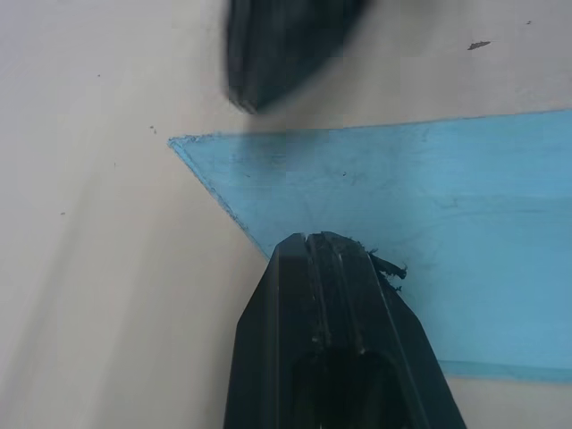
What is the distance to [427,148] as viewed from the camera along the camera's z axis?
0.105m

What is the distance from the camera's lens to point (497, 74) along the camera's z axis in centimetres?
10.9

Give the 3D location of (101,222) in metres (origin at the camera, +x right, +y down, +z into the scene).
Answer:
(-0.065, 0.003, 0.122)

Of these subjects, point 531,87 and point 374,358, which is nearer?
point 374,358

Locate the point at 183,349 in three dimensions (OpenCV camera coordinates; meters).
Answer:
(-0.029, 0.038, 0.098)

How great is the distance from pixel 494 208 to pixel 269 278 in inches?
2.52

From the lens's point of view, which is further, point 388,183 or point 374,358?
point 388,183

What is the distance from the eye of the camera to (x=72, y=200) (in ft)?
0.422

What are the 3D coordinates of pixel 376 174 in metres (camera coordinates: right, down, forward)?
(0.027, -0.012, 0.104)

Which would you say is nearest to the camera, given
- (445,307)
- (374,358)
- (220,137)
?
(374,358)

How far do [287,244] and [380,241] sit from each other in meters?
0.032

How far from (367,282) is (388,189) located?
0.043m

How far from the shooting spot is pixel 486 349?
0.082 meters

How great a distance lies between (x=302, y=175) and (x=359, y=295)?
54 millimetres

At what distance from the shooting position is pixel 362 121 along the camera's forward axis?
0.369 feet

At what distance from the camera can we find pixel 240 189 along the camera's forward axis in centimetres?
11.5

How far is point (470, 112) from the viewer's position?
0.107 meters

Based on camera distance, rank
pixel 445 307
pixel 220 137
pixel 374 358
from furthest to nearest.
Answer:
1. pixel 220 137
2. pixel 445 307
3. pixel 374 358

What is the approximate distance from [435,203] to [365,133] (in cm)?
3.1

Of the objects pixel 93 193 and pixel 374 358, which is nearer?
pixel 374 358

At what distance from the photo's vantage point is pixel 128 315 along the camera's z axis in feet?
0.350

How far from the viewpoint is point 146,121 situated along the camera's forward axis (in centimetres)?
13.3
